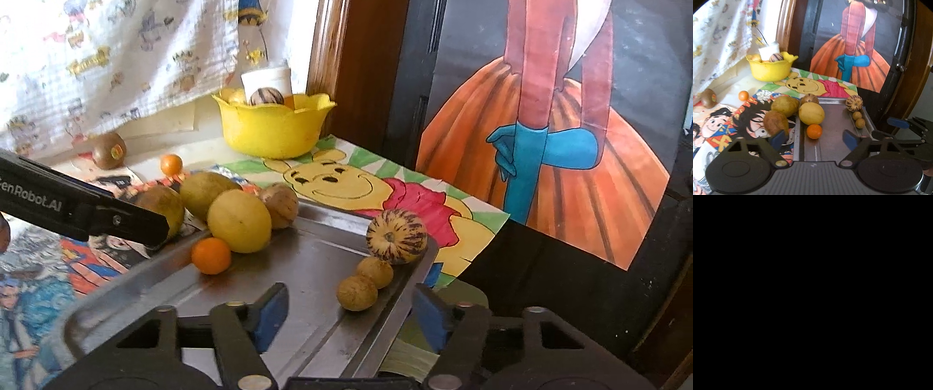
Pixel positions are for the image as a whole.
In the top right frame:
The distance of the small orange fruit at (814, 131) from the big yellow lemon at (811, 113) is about 4.0 cm.
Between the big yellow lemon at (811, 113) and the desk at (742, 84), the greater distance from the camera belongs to the desk.
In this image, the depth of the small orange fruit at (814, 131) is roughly 22.6 cm.
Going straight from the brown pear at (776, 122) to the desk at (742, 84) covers 30.0 cm.
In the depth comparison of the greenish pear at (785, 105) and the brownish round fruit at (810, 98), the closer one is the greenish pear.
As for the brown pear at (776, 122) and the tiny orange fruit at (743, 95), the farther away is the tiny orange fruit.
